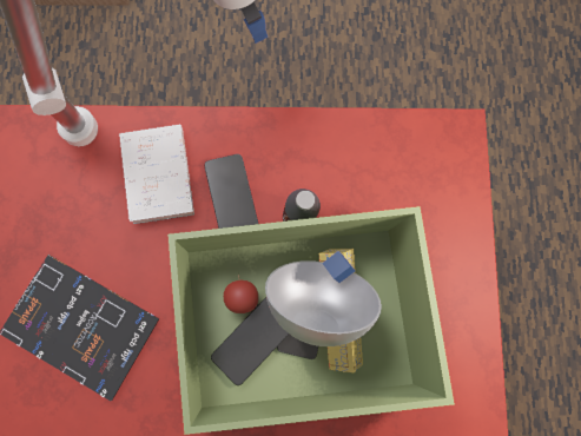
point-to-point distance the book near column 79, row 327–the bowl near column 321, row 304: 44 centimeters
the spot at column 171, row 92 camera range: 168 centimeters
depth at the bowl near column 321, row 304: 88 centimeters
shallower of the spot at column 361, row 223 and the spot at column 510, row 341: the spot at column 361, row 223
farthest of the spot at column 241, row 199 and the spot at column 351, row 404: the spot at column 241, row 199
the book near column 79, row 327 depth estimate: 93 centimeters
measured depth of the spot at column 311, row 172: 102 centimeters
range to the spot at column 111, row 385: 91 centimeters
